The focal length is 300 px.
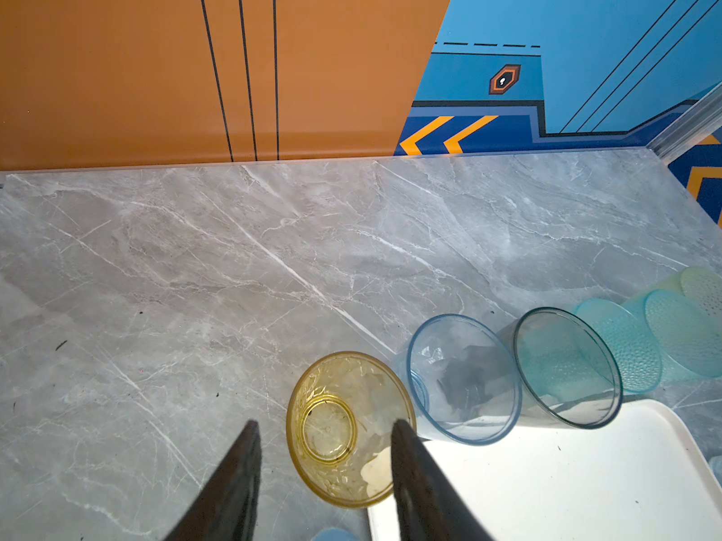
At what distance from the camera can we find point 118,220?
0.358 m

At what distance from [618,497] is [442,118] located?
0.496 metres

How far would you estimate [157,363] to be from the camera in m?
0.301

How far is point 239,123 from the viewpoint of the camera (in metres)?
0.415

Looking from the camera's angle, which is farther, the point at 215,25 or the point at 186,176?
the point at 186,176

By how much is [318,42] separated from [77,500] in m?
0.499

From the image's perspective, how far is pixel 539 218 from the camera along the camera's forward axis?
1.706 feet

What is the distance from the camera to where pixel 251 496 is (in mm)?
79

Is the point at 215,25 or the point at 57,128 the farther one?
the point at 57,128

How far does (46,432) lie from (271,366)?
0.212m

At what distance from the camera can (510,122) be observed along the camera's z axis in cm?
55.4

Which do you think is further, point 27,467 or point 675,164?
point 675,164

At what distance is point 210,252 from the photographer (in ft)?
1.210

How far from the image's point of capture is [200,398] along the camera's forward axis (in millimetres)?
298

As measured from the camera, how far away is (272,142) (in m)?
0.457

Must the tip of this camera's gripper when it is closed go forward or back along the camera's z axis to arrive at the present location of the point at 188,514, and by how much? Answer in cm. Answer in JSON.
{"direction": "back", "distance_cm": 3.5}

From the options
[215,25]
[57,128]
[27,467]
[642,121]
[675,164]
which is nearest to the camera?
[27,467]

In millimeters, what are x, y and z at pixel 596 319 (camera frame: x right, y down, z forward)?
(216, 42, 310)

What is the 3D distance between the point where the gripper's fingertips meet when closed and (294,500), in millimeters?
248

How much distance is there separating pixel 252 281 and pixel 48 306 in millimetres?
221

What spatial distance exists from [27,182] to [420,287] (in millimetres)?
537

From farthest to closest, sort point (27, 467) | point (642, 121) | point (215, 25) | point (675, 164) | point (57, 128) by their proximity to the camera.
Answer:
point (675, 164)
point (642, 121)
point (57, 128)
point (215, 25)
point (27, 467)

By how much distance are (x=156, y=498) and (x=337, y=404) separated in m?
0.181

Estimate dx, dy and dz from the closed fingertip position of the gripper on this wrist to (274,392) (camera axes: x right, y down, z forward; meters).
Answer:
(-0.083, 0.073, 0.223)

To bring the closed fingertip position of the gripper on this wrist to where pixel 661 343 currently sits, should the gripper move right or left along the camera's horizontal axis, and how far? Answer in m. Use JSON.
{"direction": "right", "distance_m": 0.281}

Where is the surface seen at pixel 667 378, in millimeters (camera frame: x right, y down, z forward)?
(281, 93, 318)

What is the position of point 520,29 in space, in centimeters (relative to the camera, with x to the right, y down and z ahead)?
(20.5, -29.5, 41.6)
